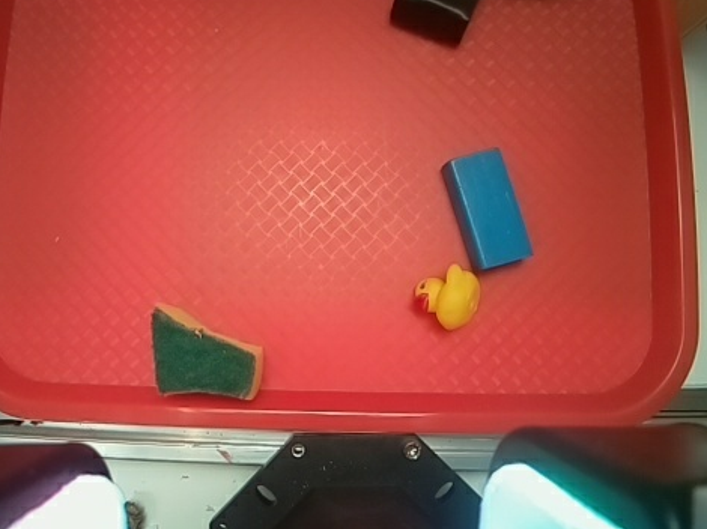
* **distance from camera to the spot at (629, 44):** 12.1 in
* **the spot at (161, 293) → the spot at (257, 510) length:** 5.0 in
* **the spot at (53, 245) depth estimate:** 10.3 in
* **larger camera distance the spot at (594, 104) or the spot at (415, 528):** the spot at (594, 104)
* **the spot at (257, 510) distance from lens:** 9.7 in
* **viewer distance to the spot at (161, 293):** 10.5 in
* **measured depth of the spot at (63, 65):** 10.8 in
